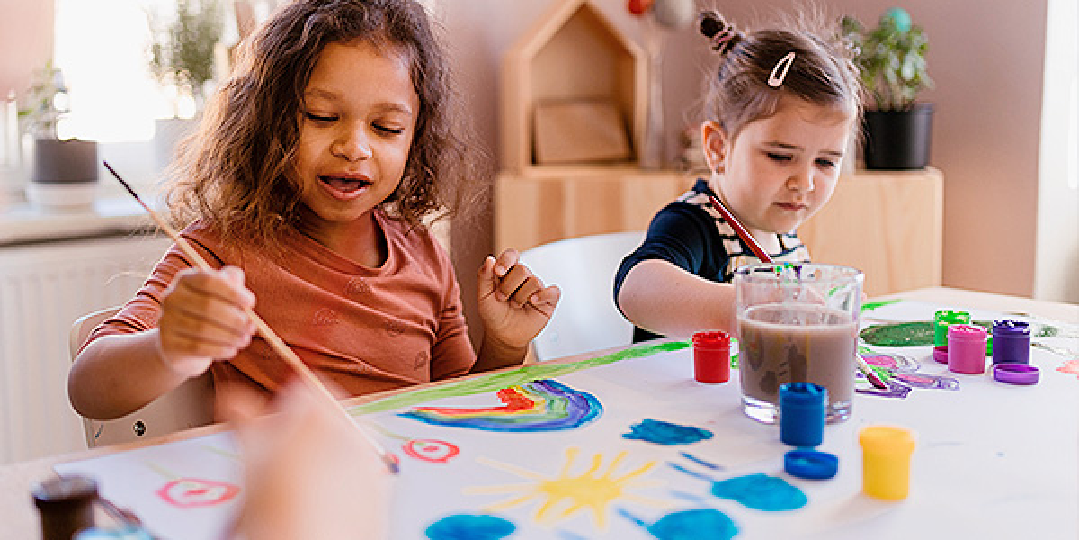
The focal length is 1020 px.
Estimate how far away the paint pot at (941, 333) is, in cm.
103.6
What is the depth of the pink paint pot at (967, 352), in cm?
94.6
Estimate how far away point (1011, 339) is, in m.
0.970
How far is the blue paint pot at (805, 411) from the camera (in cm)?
73.9
